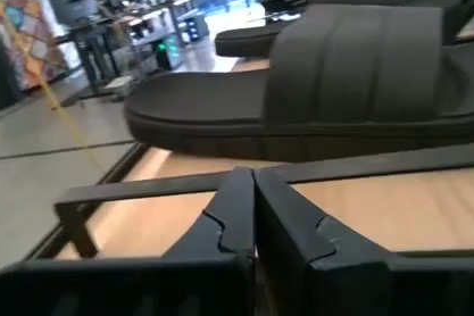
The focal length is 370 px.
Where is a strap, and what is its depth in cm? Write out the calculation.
Position in the image: (355, 56)
Edges: (271, 64), (440, 64)
Span in the image = 440 - 271 = 169 px
Real span ≈ 7.2 cm
Distance = focal length * real span / span in the image = 370 * 7.2 / 169 = 15.8 cm
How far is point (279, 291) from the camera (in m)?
0.080
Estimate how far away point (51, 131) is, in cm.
402.1
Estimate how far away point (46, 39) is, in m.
5.325
